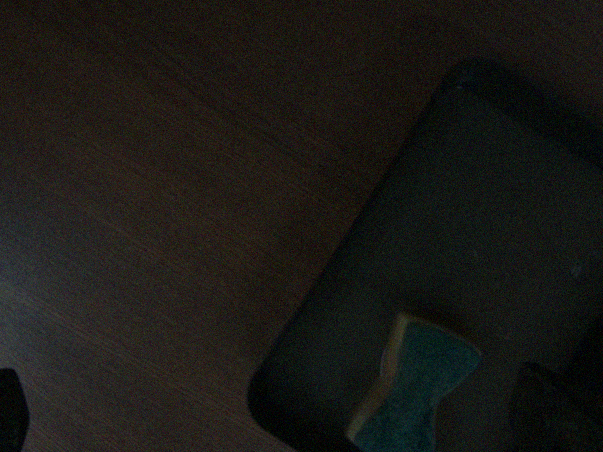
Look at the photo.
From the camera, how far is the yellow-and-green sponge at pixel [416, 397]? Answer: 0.317 m
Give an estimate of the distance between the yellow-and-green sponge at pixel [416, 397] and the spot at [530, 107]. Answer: 0.203 m
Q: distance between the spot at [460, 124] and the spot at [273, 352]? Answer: 0.204 m
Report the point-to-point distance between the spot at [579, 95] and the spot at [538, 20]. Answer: 0.061 m
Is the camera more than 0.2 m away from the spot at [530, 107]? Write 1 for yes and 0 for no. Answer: 1
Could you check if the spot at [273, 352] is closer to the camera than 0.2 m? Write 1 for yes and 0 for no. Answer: 0
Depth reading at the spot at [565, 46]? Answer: 0.358 m
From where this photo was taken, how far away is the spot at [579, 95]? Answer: 0.357 m
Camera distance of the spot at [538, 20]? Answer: 0.358 m
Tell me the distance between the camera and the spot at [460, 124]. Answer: 0.350 m
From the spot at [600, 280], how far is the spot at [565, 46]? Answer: 0.166 m
